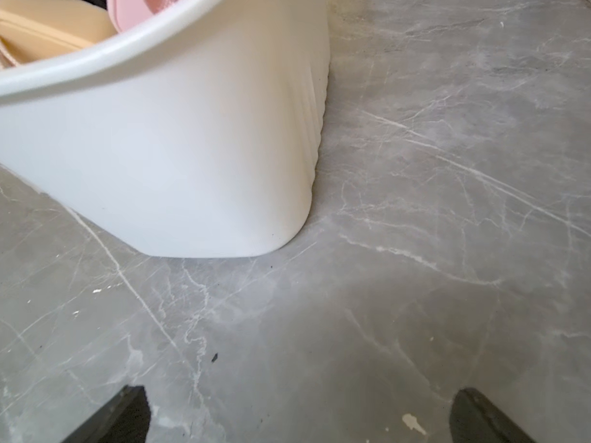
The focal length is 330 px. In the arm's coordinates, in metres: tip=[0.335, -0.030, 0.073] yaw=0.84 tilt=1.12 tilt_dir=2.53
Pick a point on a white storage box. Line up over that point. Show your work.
White storage box: pixel (164, 127)
Spot straight below the gripper: (330, 433)
Error right in the picture ≈ -0.036 m
Error up in the picture ≈ 0.074 m
Picture right, in the arm's axes = (cos(yaw), sin(yaw)) = (cos(0.84), sin(0.84)) = (0.667, 0.745)
Picture up, in the arm's axes = (-sin(yaw), cos(yaw)) = (-0.745, 0.667)
Move = error right · picture right + error up · picture up = -0.036 · (0.667, 0.745) + 0.074 · (-0.745, 0.667) = (-0.079, 0.023) m
Target = tip + move = (0.335, -0.030) + (-0.079, 0.023) = (0.256, -0.007) m
Distance to move = √((-0.079)² + 0.023²) = 0.082 m
Lined up before moving (within 0.02 m)? 0.082 ≥ 0.02, so no
